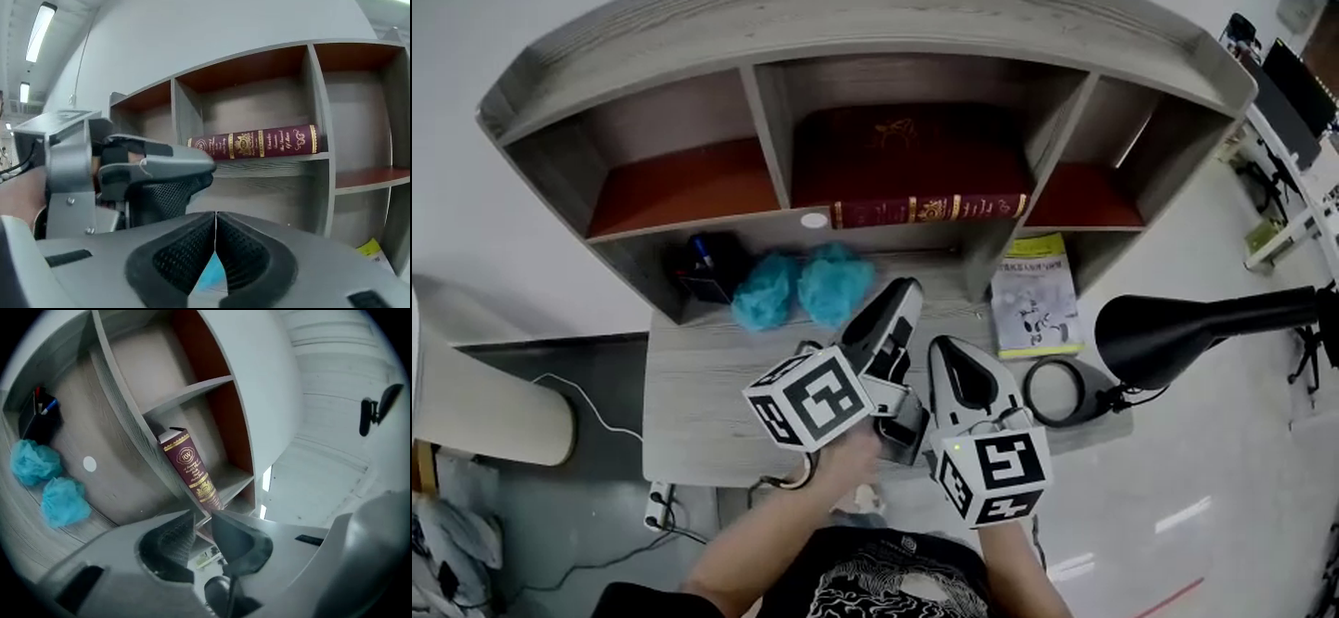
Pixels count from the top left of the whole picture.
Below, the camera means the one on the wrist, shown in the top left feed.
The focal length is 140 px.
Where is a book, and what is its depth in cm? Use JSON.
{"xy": [254, 141], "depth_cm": 20.9}
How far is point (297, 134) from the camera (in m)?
0.189
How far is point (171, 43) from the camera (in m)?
0.487
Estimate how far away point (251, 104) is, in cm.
38.1
